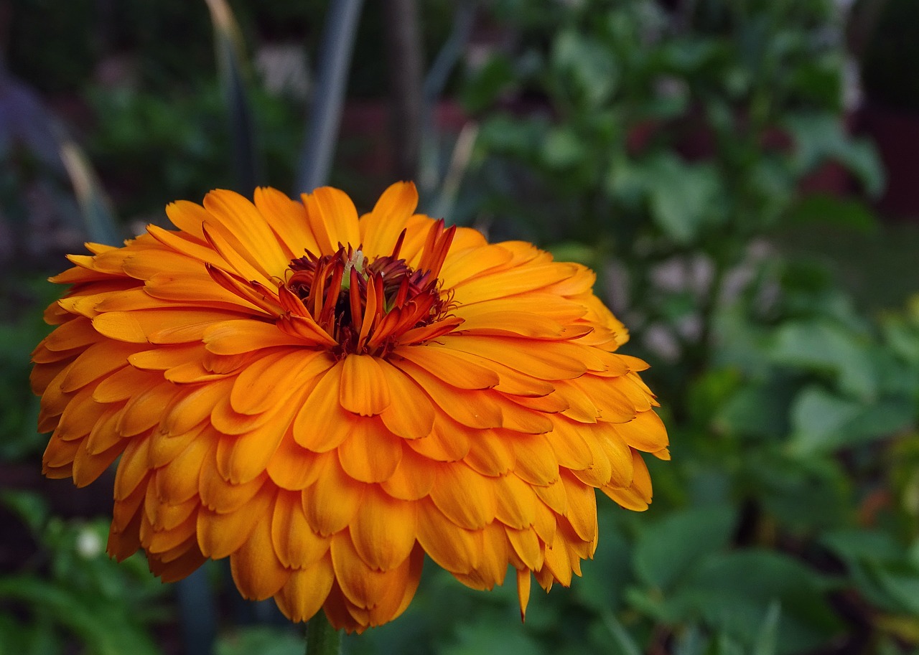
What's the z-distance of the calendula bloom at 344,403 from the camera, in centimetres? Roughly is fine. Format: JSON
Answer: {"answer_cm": 13}
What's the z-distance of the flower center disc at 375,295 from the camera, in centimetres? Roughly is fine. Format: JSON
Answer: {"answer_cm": 14}
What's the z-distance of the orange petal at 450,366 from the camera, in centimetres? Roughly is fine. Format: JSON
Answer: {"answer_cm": 14}
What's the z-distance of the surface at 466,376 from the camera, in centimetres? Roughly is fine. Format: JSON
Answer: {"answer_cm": 14}
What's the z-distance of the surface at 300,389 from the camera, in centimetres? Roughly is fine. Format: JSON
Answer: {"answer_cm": 14}
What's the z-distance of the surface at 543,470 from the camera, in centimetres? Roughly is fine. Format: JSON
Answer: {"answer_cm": 13}
